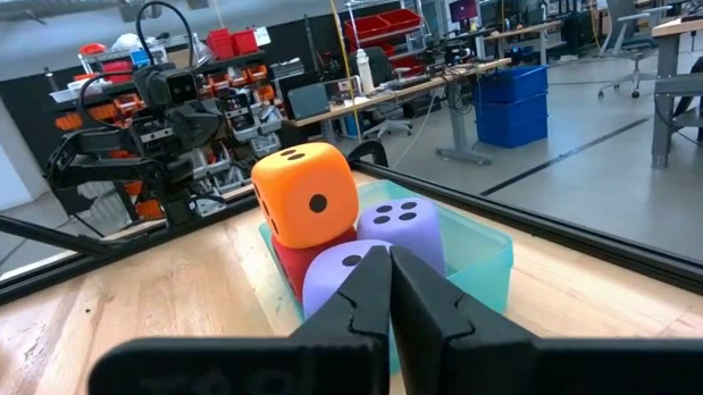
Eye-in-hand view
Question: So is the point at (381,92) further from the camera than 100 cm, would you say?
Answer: Yes.

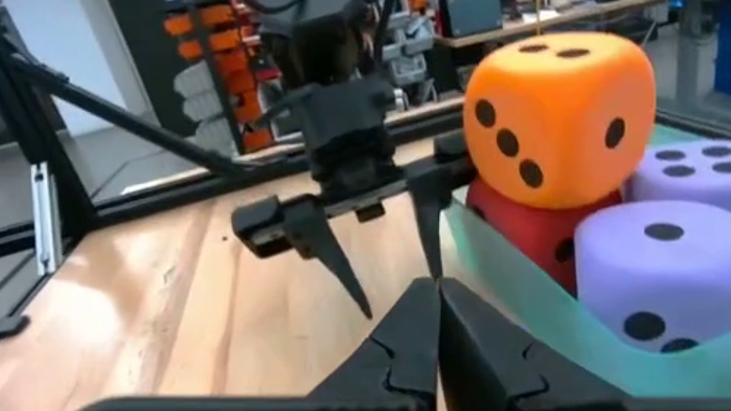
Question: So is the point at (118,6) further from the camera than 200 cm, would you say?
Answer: Yes.

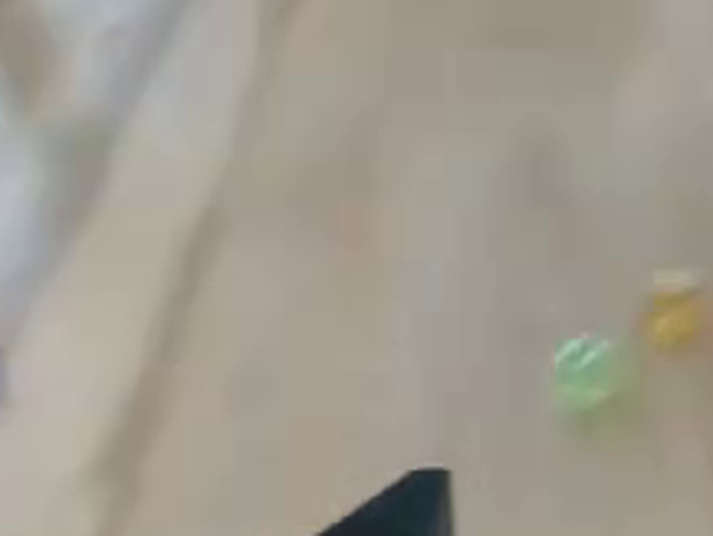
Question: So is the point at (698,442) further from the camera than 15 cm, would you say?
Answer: Yes.

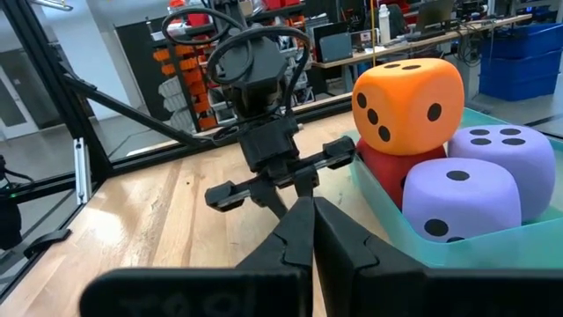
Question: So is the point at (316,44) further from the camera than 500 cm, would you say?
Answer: No.

